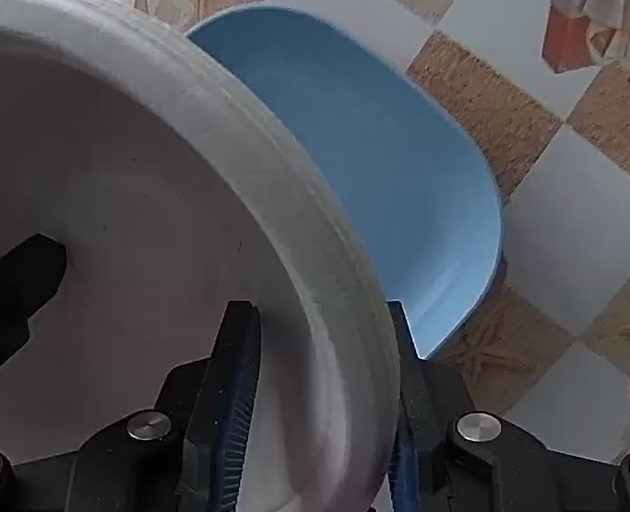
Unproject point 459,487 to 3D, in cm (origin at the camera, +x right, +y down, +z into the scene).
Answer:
(2.1, 3.4, 7.5)

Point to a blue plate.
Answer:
[380, 179]

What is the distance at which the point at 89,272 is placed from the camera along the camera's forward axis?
0.507 feet

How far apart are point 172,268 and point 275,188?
0.251 ft

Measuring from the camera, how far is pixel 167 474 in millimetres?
78

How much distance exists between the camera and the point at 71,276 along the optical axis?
0.511 ft

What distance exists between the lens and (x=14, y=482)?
0.070 metres

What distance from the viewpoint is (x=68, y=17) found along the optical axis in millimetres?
73

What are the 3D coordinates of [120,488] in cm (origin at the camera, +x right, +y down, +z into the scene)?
(-2.5, 3.2, 6.8)

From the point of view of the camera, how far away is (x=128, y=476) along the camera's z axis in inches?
2.80

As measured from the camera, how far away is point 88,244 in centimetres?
15.1

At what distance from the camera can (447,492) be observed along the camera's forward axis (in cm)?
7.5
